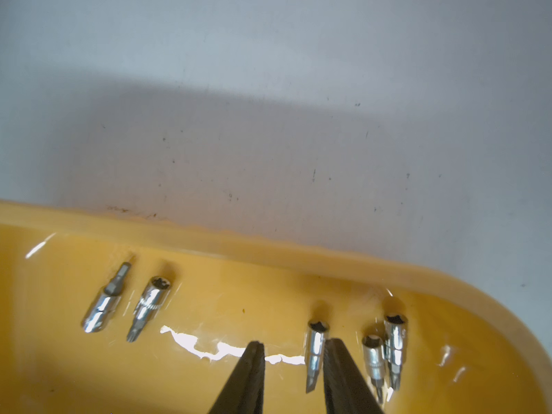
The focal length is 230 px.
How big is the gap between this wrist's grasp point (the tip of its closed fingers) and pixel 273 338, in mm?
40

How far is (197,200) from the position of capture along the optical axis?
0.128 metres

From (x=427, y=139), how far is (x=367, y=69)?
4.6cm

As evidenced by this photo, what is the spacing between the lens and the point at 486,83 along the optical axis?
121mm

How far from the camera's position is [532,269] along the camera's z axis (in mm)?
126

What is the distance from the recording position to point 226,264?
5.04 inches

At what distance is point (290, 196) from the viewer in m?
0.127

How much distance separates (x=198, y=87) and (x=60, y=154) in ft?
0.280

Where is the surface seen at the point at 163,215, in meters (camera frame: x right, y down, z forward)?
(-0.063, 0.005, 0.129)

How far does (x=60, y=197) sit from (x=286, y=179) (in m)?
0.129

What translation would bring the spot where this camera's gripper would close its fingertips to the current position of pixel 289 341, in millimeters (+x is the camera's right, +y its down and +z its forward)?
(4, 18, 36)

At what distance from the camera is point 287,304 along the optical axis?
0.128 m

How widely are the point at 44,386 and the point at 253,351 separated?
0.155m

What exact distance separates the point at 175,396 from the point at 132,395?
27 mm

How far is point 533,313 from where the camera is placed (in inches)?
5.03

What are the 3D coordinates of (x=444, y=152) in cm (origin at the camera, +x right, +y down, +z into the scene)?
(8.8, -2.6, 12.4)

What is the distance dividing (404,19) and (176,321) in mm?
193

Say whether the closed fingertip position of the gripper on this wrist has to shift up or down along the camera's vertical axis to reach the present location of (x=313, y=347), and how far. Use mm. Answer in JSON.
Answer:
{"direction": "down", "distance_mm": 19}

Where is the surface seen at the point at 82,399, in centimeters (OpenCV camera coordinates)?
(-11.9, 11.0, 13.6)

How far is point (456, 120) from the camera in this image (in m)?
0.123

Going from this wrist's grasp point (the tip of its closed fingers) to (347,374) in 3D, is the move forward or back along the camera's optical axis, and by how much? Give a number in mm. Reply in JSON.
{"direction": "back", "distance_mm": 24}

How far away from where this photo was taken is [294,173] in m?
0.126
